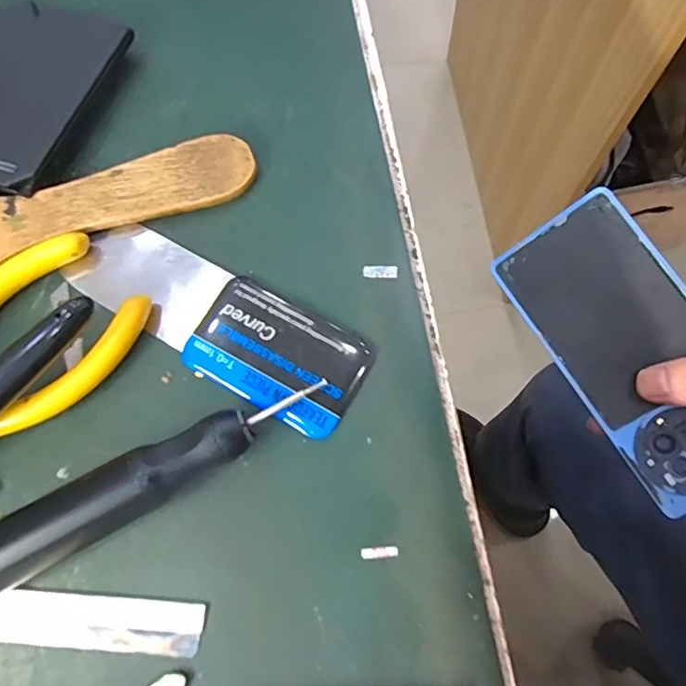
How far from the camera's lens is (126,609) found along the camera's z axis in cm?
15.2

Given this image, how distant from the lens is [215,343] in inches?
6.78

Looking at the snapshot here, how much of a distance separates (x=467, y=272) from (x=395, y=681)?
3.022ft

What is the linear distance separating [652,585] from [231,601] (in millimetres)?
367

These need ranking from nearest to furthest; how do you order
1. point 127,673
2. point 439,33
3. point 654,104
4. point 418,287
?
point 127,673 < point 418,287 < point 654,104 < point 439,33

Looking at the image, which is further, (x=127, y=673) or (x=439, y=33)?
(x=439, y=33)

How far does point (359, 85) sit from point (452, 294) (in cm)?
82.0

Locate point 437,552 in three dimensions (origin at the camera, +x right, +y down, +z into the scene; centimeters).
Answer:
(2.7, 6.0, 15.2)

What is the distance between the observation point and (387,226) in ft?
0.598

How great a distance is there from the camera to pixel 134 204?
18.5cm

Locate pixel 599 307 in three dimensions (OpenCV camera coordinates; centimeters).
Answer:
(13.5, -1.9, 27.0)

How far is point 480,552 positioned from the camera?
0.499 feet

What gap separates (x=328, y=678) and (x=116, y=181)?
167 millimetres

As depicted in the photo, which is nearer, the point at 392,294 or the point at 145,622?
the point at 145,622

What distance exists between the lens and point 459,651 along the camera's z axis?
0.144 meters

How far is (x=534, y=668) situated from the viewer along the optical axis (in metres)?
0.754

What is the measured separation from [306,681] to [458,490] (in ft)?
0.214

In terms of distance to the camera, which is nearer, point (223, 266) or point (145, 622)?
point (145, 622)

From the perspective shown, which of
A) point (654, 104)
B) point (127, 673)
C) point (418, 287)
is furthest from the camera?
point (654, 104)

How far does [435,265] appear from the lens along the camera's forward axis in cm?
101.1

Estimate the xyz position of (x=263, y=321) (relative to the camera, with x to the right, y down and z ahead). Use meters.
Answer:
(-0.025, -0.007, 0.173)

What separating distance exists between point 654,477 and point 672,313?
0.084 metres

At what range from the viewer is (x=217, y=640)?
0.487 feet
